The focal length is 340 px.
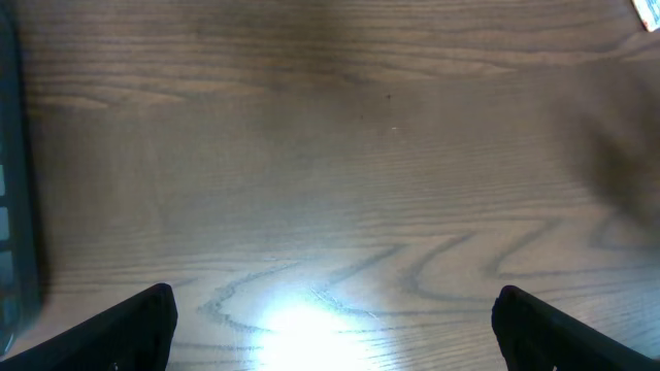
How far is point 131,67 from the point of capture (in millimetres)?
335

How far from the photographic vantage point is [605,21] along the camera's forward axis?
1.335ft

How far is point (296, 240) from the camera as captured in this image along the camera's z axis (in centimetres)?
34.9

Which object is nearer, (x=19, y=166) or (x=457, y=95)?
(x=19, y=166)

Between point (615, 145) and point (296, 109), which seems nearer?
point (296, 109)

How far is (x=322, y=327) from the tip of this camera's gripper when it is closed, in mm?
277

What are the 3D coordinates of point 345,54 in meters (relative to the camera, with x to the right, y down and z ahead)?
(0.015, -0.144, 0.363)

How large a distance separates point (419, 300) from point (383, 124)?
7.69 inches

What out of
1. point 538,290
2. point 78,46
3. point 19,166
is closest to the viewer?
point 19,166

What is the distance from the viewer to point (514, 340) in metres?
0.085

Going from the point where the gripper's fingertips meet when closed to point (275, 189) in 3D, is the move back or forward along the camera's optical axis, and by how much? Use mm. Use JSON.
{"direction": "forward", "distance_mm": 253}

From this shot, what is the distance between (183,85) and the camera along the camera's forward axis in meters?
0.340

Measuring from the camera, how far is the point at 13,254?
0.904 ft

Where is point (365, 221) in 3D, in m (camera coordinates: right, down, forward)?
(0.035, 0.037, 0.359)

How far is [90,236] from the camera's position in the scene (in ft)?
1.061

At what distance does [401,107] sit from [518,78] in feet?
0.484

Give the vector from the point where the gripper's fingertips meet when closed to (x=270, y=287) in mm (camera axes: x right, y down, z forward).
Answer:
(-62, 69, 248)

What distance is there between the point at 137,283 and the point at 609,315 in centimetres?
52.5

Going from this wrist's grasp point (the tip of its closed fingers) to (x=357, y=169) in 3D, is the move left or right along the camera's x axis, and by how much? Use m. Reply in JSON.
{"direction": "right", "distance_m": 0.028}

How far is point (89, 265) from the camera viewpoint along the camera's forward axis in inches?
12.68

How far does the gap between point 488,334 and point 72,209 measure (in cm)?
45.2

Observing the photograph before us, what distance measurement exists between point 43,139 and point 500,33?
499 millimetres

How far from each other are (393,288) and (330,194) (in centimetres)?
12.1

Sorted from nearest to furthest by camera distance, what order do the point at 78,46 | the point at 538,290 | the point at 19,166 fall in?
the point at 19,166, the point at 78,46, the point at 538,290

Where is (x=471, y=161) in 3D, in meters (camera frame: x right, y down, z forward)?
(0.157, -0.028, 0.377)

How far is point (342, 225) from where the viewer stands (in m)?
0.355

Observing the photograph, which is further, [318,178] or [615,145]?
[615,145]
